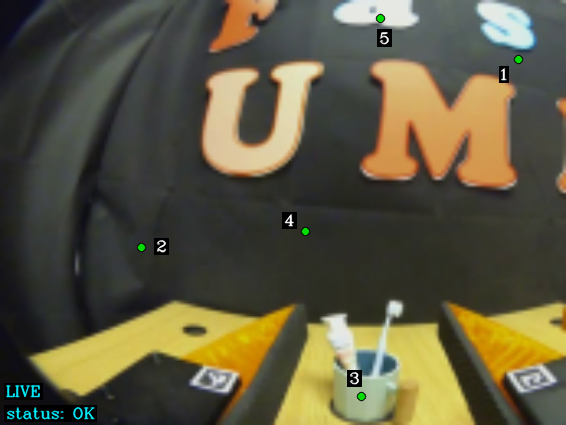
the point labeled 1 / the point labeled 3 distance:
99.7 cm.
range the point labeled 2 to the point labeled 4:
46.1 cm.
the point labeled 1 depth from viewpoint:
44.9 cm.
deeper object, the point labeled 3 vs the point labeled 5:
The point labeled 5.
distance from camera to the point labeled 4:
62.5 cm.
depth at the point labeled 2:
67.9 cm.
